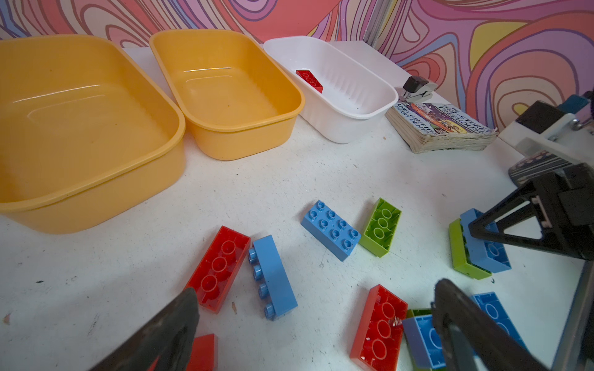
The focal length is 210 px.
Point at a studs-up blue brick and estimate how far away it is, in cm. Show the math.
Pixel: (324, 224)
Edge pixels: (309, 210), (353, 249)
Span in the image = √((353 − 309)² + (249 − 210)²) = 59 px
Physical span ≈ 6.2 cm
Depth = focal length × physical span / span in the image = 210 × 6.2 / 59 = 22.1 cm
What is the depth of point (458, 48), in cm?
56.5
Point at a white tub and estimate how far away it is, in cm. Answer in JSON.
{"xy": [355, 87], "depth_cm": 43.1}
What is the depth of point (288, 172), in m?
0.298
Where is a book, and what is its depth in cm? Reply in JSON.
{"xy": [432, 126], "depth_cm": 40.0}
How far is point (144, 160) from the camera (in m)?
0.184
